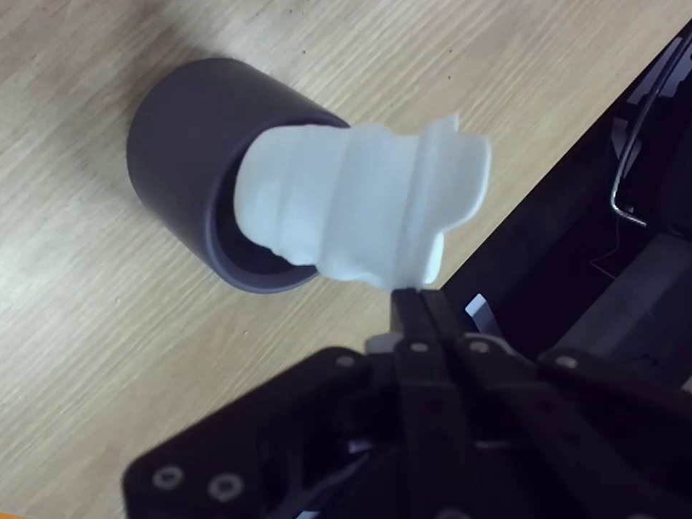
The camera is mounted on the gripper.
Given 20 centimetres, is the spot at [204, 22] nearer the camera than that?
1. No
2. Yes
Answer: 1
